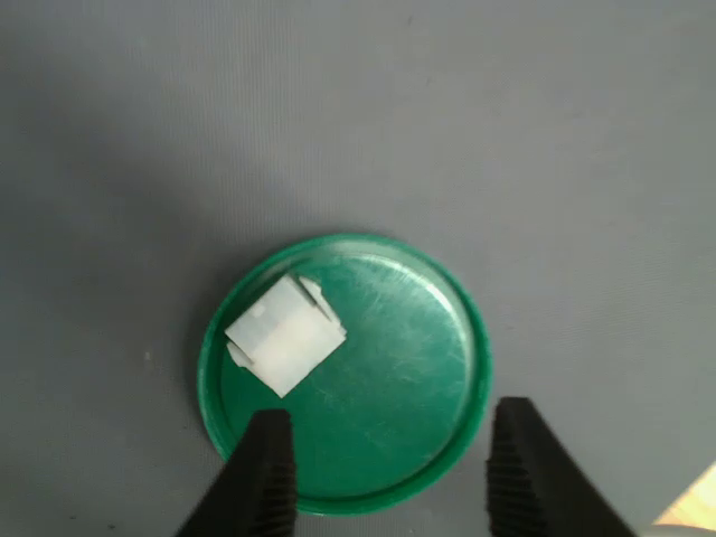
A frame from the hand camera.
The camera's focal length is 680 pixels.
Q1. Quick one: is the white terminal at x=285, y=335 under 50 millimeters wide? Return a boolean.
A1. true

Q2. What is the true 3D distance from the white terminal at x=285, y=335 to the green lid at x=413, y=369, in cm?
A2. 4.2

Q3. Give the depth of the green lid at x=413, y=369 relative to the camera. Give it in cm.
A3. 20.4

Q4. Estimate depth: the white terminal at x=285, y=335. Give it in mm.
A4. 187

